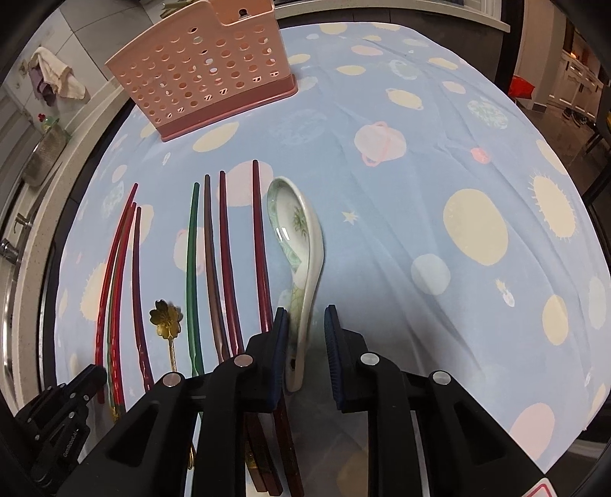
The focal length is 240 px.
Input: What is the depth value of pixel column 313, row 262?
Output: 130 mm
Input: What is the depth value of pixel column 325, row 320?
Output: 119 mm
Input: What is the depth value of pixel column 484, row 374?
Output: 91 mm
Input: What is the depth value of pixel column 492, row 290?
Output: 107 mm
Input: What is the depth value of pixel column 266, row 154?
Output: 178 mm
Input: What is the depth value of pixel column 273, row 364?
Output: 77 mm
